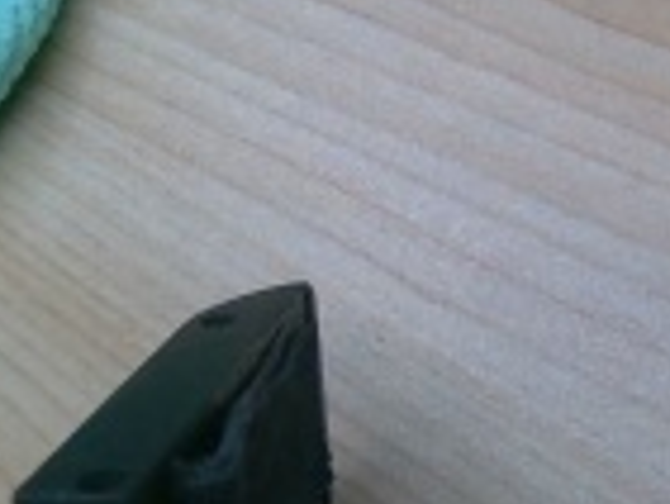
Question: Which has the lower depth value, point (387, 149) or point (130, 492)?
Answer: point (130, 492)

Question: the camera and point (121, 192) more than 18cm apart? Reply YES or NO.
Answer: NO

Question: Not the pixel distance, the real one: how far is point (506, 106) from point (548, 221)? Roughly is fine.
Answer: 2cm

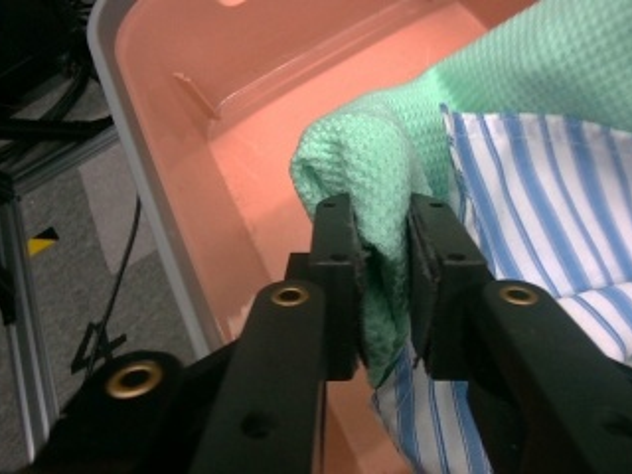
Question: Which has the lower depth value, point (463, 287) or point (83, 58)?
Answer: point (463, 287)

Question: the camera and point (366, 224) more than 20cm apart? Reply YES or NO.
Answer: NO

Question: Not the pixel distance, the real one: how far is point (16, 145) from point (83, 58)? Roughly is fine.
Answer: 34cm

